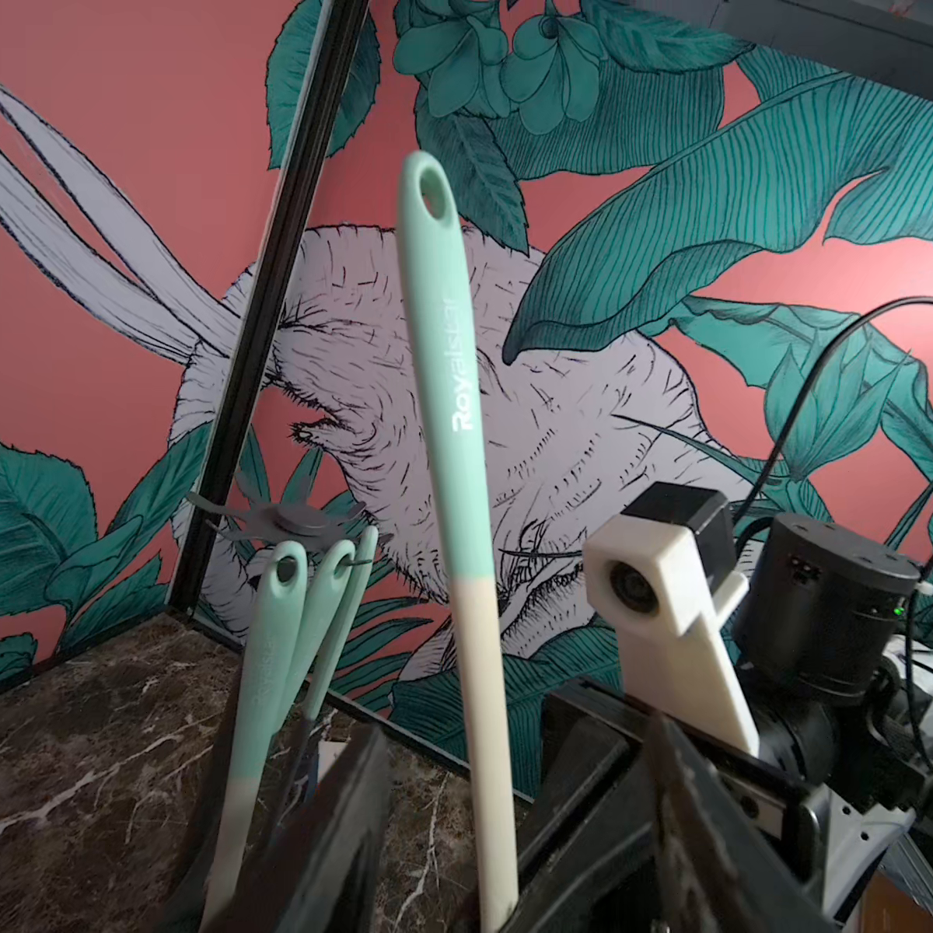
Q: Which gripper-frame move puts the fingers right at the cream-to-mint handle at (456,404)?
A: left 0.9 centimetres / up 5.7 centimetres / forward 1.6 centimetres
